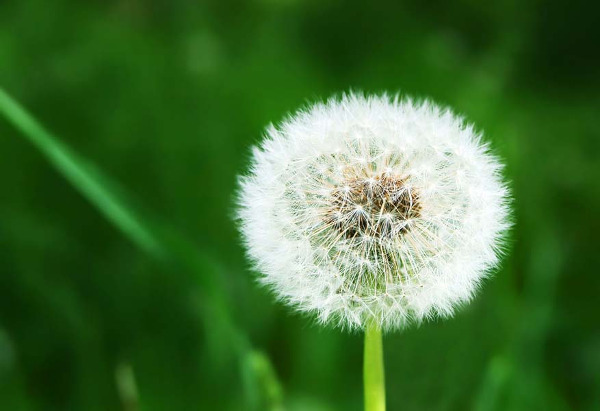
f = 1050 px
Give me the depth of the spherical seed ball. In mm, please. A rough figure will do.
Roughly 170mm.
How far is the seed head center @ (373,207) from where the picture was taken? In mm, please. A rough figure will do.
Roughly 171mm.
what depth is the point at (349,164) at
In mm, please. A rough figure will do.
Roughly 176mm.
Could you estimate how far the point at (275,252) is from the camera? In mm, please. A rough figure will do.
Roughly 168mm.
